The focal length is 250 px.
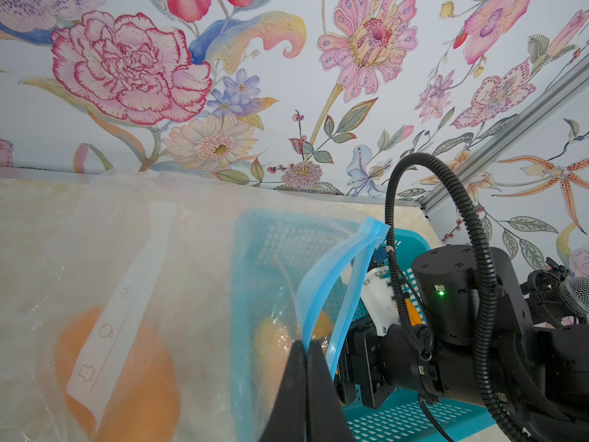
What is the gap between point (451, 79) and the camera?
1.377 ft

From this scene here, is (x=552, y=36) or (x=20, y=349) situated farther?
(x=552, y=36)

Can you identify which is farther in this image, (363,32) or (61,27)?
(363,32)

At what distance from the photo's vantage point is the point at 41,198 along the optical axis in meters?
0.33

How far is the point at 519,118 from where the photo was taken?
0.55 m

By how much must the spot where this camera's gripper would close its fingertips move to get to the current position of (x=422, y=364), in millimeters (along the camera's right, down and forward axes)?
(101, 63, 106)

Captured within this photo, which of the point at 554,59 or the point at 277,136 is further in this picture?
the point at 554,59

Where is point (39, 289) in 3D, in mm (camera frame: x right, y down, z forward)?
(-272, 68, 281)

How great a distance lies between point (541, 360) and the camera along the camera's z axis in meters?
0.16

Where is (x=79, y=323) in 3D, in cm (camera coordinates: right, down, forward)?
(-22.8, 10.2, 27.9)

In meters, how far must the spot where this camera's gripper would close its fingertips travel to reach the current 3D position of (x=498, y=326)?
0.15

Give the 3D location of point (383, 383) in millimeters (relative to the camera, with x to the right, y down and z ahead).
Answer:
(85, 144, 233)

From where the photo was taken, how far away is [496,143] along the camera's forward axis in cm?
59.8

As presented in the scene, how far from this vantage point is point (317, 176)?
530 mm

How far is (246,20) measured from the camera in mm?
279

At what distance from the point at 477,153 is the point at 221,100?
65.1cm

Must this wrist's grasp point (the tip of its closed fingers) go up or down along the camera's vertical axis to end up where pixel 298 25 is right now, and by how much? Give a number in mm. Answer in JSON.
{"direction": "up", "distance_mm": 271}

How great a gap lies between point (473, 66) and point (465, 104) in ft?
0.27

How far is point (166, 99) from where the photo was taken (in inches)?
12.90

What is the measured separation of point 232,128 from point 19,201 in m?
0.27

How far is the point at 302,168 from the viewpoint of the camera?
1.636ft

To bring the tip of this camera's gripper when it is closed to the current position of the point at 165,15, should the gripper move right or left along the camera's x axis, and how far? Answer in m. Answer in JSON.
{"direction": "left", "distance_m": 0.139}

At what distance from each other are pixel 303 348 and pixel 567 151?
2.428ft

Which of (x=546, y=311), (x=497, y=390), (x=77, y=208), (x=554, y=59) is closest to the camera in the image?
(x=497, y=390)

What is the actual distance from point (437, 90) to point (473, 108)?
0.13 meters

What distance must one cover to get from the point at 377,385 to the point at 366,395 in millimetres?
13

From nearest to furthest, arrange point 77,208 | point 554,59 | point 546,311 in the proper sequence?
point 77,208 → point 546,311 → point 554,59
